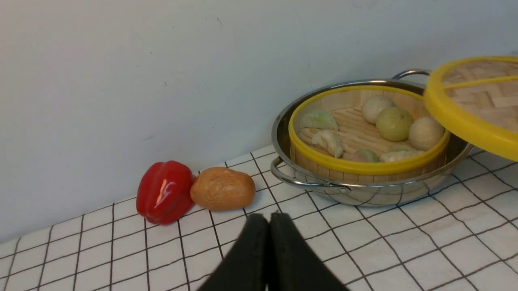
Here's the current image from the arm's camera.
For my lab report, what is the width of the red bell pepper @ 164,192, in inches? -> 3.0
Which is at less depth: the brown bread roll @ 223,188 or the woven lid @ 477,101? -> woven lid
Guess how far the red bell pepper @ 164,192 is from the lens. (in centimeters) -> 51.0
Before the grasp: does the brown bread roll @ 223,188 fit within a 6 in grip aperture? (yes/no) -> yes
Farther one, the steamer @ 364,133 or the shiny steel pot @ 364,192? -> steamer
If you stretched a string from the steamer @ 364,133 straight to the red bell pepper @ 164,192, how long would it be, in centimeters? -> 31.1
